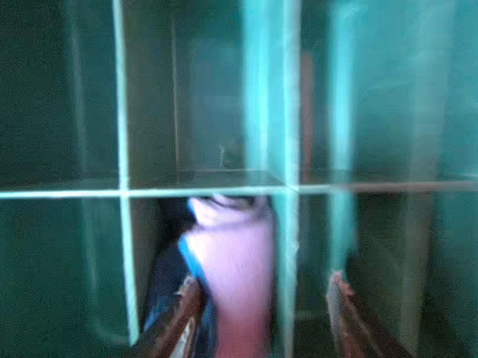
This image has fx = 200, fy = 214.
(1) Measured perpendicular to the gripper's pointing axis, is the purple sock at column 237, row 247 at most 0.01 m away?
A. Yes
B. No
Solution: B
(2) The gripper should line up with the tray divider at column 286, row 216. Does that mean moving down or up in the image?
A. down
B. up
Solution: B
